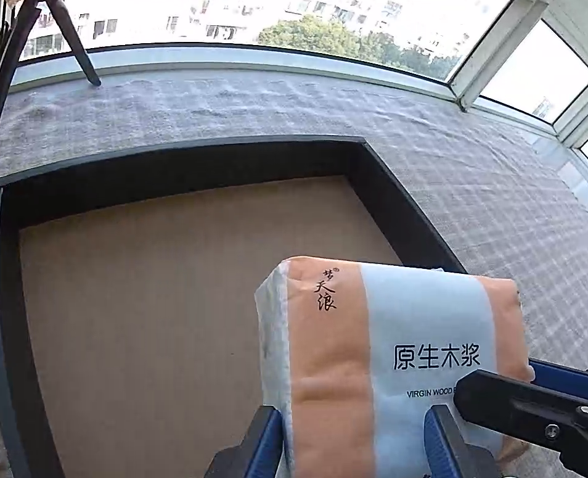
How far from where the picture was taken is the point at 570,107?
106.3 cm

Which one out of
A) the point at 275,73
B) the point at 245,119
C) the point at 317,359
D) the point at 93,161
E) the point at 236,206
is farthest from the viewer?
the point at 275,73

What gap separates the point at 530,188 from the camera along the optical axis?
644 millimetres

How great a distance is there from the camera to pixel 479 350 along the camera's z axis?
4.89 inches

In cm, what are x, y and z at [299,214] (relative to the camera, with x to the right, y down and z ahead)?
(0.5, -2.3, 35.1)

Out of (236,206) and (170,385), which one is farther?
(236,206)

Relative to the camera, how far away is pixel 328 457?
0.324 feet

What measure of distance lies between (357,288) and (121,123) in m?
0.353

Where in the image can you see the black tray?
(2,280)

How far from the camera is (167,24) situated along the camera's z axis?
446mm

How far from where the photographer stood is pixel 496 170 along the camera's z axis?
61.8 cm

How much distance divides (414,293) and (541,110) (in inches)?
50.52

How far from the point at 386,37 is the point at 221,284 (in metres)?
0.578

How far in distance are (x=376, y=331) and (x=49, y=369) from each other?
205 millimetres

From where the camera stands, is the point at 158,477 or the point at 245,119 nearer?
the point at 158,477

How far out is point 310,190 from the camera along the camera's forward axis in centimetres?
37.9

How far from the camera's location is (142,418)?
195 millimetres

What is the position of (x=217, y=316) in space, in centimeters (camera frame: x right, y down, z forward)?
(-5.4, 5.2, 25.7)
